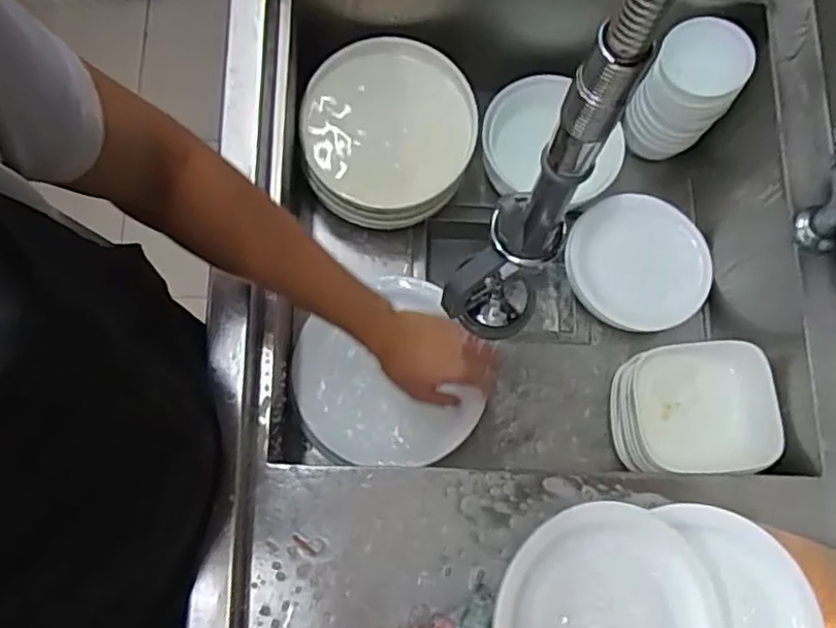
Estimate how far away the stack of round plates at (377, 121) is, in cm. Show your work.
Endpoints: (388, 36), (388, 230)
Real span ≈ 25.2 cm
Span in pixels = 230 − 36 = 194 px
Focal length ≈ 670 px
Distance from the camera = focal length × real span ÷ span in pixels = 670 × 25.2 ÷ 194 = 87.0 cm
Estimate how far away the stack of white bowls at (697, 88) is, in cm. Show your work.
Endpoints: (729, 19), (648, 161)
Real span ≈ 21.3 cm
Span in pixels = √((729 − 648)² + (161 − 19)²) = 163 px
Distance from the camera = focal length × real span ÷ span in pixels = 670 × 21.3 ÷ 163 = 87.6 cm
